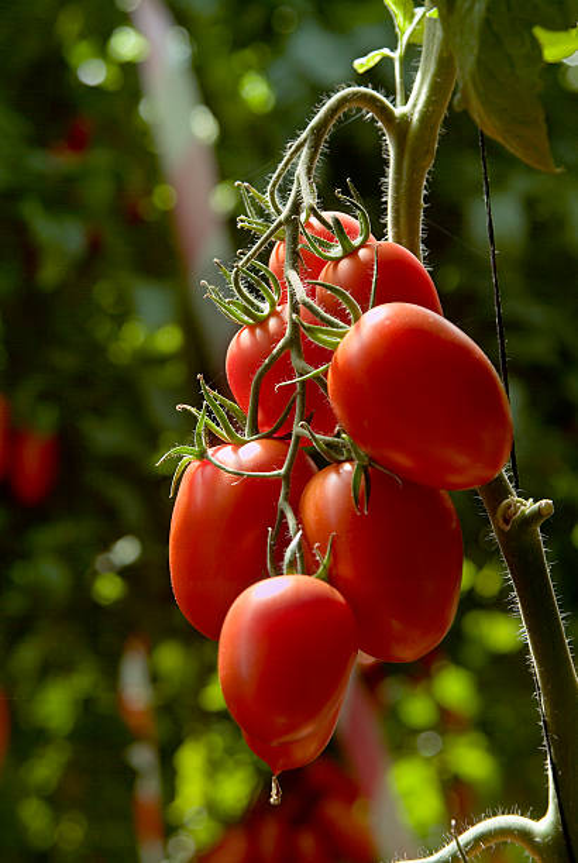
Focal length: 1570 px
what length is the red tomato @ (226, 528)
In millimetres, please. Tip to tip, the red tomato @ (226, 528) measures about 64mm.
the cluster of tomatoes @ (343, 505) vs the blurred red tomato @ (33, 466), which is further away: Between the cluster of tomatoes @ (343, 505) and the blurred red tomato @ (33, 466), the greater distance from the camera belongs to the blurred red tomato.
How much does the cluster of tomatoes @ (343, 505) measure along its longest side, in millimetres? The longest side of the cluster of tomatoes @ (343, 505) is approximately 160mm.
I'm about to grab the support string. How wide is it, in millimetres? The span of the support string from edge to edge is 2mm.
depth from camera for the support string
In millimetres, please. Judging by eye, the support string is 550mm from the camera.
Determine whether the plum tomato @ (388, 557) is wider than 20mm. Yep.
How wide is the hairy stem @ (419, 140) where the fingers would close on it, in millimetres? The hairy stem @ (419, 140) is roughly 15mm across.
